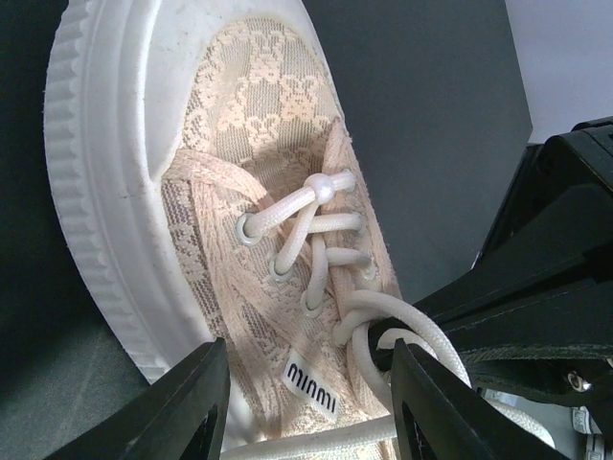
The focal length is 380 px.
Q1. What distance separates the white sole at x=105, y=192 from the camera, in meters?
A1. 0.091 meters.

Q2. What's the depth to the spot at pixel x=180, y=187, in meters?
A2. 0.091 meters.

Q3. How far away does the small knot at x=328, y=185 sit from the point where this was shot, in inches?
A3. 4.5 inches.

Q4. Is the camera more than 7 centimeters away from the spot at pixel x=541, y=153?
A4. Yes.

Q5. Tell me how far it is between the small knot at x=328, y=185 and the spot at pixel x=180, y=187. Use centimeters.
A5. 4.4 centimeters.

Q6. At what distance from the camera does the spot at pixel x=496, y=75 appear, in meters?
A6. 0.438 meters.

